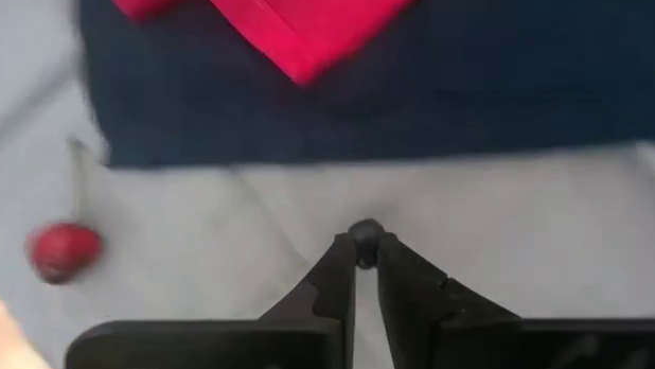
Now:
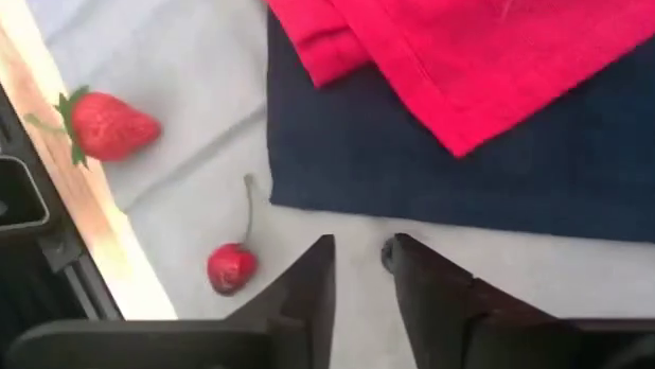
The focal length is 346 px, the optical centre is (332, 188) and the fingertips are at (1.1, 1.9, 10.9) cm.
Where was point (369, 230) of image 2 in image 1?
[224, 185]
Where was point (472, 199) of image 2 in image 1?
[328, 134]
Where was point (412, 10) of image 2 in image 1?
out of view
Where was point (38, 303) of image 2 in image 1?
out of view
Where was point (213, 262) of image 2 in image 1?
[38, 245]
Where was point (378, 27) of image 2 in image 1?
out of view
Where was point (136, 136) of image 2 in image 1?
out of view
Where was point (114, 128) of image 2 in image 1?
out of view
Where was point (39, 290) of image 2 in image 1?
out of view
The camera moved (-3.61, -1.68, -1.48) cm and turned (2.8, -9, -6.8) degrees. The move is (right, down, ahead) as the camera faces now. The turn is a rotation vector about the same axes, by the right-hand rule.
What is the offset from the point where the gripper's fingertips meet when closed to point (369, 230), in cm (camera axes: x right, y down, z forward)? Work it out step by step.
Same point in image 1: (224, 185)
Lens distortion: small
With the camera's turn undone = (224, 185) rotated by (-2.8, 9, 6.8) degrees = (281, 193)
Shift in x = 281 - 369 = -88 px
Pixels from centre = 281 - 332 = -51 px
Depth = (focal length * move right - pixels from centre * move ahead) / shift = (346 * (-3.61) - (-51) * (-1.48)) / (-88) = (-1249.06 - 75.48) / (-88) = -1324.54 / (-88) = 15.1 cm
Right of the camera = (x - centre x) * depth / focal length = (369 - 332) * 15.1 / 346 = 1.6 cm
Down from the camera = (y - centre y) * depth / focal length = (230 - 188) * 15.1 / 346 = 1.8 cm
Offset = (right, down, depth) - fingertips = (1.6, 1.8, 15.1) - (1.1, 1.9, 10.9) = (0.5, -0.1, 4.2) cm
Is that point where the fingertips would close? no
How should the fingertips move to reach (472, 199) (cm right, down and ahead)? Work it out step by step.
Same point in image 1: (328, 134)
Lens distortion: small
With the camera's turn undone = (328, 134) rotated by (-2.8, 9, 6.8) degrees = (388, 154)
Shift in x = 388 - 472 = -84 px
Pixels from centre = 388 - 332 = 56 px
Depth = (focal length * move right - pixels from centre * move ahead) / shift = (346 * (-3.61) - 56 * (-1.48)) / (-84) = (-1249.06 - (-82.88)) / (-84) = -1166.18 / (-84) = 13.9 cm
Right of the camera = (x - centre x) * depth / focal length = (472 - 332) * 13.9 / 346 = 5.6 cm
Down from the camera = (y - centre y) * depth / focal length = (199 - 188) * 13.9 / 346 = 0.4 cm
Offset = (right, down, depth) - fingertips = (5.6, 0.4, 13.9) - (1.1, 1.9, 10.9) = (4.5, -1.5, 3.0) cm
Is that point where the fingertips would close? no
